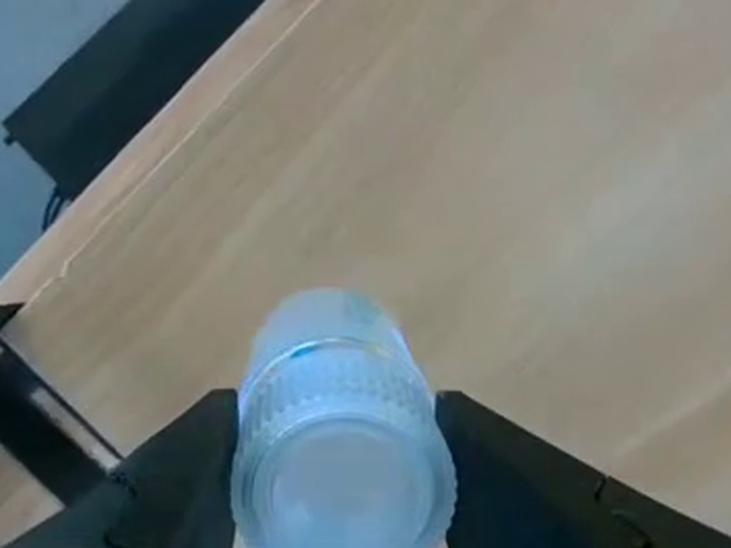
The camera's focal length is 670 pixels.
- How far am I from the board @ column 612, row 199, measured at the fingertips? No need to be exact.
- approx 90 mm
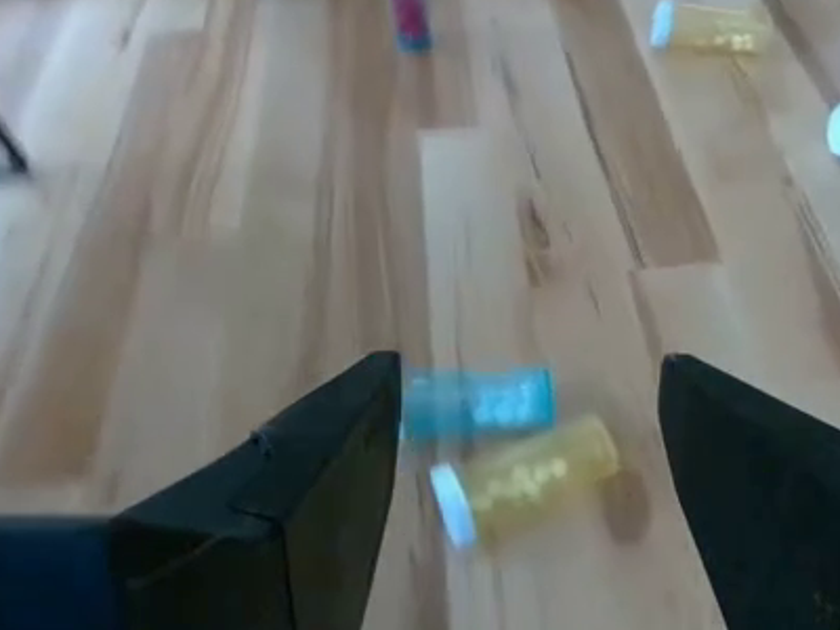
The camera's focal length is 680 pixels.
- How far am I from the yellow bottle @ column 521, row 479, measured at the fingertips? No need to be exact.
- approx 145 mm
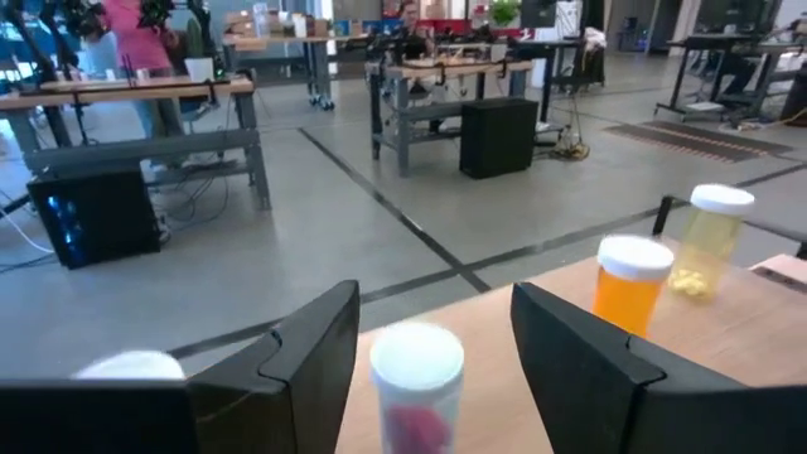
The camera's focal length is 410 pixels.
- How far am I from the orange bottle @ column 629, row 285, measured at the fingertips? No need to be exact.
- approx 88 mm
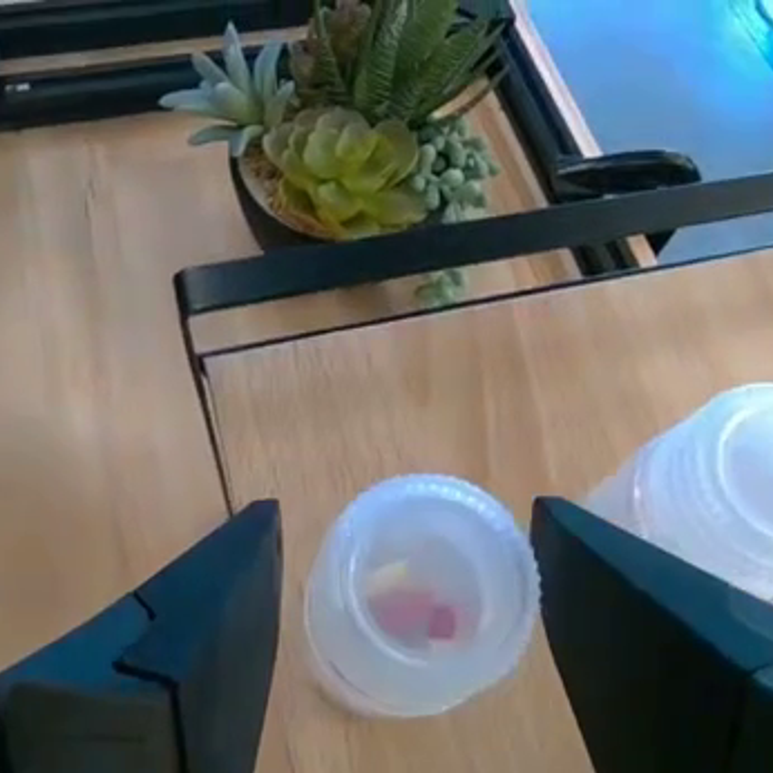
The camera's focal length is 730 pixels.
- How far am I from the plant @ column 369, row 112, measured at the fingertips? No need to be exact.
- approx 238 mm
